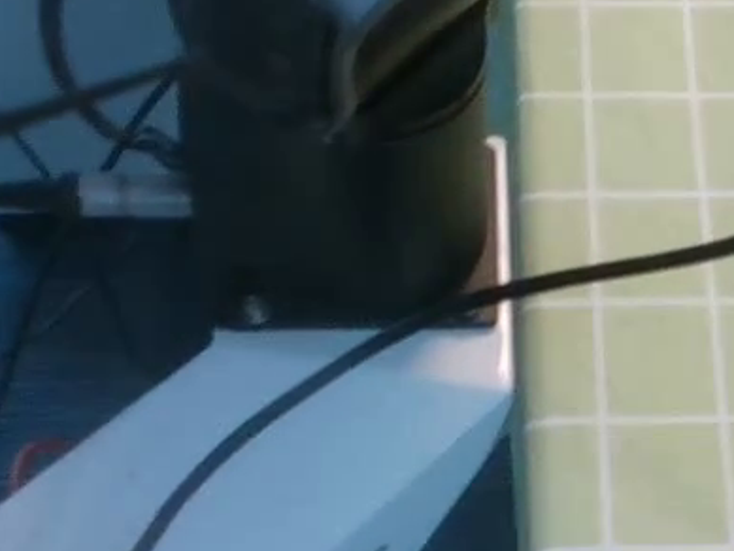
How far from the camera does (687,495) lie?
53.1 centimetres

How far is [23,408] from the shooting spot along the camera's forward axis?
5.051 ft

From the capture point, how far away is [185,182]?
0.570 meters

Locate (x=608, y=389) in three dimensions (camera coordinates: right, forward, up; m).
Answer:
(0.078, 0.559, -0.037)

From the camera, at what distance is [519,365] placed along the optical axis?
576 mm

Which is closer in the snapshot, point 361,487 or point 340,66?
point 340,66

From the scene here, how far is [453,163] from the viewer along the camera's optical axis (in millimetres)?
546

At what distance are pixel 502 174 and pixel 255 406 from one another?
0.123 meters

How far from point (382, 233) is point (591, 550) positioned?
119 mm

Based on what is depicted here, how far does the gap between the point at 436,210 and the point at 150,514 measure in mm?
142

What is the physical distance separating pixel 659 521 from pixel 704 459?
0.028 metres

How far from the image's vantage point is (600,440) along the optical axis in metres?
0.546

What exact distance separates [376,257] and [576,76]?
0.447 ft

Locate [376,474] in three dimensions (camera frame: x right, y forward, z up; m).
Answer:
(0.003, 0.579, -0.066)

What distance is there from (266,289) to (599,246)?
0.377 ft

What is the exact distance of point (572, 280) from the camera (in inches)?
22.97

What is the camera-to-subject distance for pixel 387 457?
1.899 ft

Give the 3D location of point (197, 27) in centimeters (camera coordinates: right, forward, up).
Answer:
(-4.4, 48.9, 6.6)

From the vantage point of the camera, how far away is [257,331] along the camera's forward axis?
58.9 centimetres
